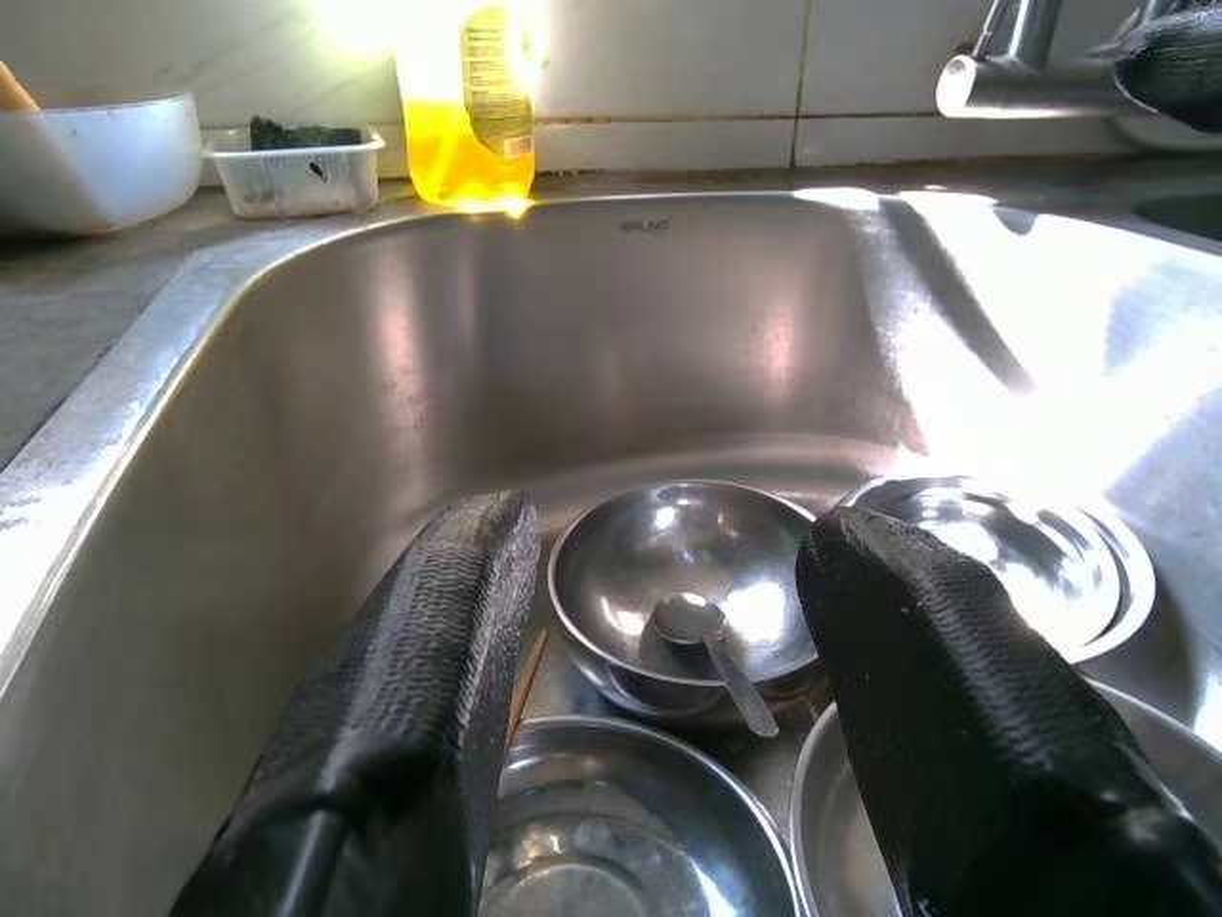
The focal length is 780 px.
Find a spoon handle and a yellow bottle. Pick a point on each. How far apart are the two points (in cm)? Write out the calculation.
Spoon handle: at (757, 717), depth ≈ 32.3 cm
Yellow bottle: at (464, 56), depth ≈ 40.0 cm
Difference across the image ≈ 34.3 cm
Depth difference = 40.0 - 32.3 = 7.7 cm
Total distance = sqrt(difference across the image^2 + depth difference^2) = sqrt(34.3^2 + 7.7^2) = 35.2 cm
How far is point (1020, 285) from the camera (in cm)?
45.0
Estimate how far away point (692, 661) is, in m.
0.376
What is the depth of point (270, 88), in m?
0.449
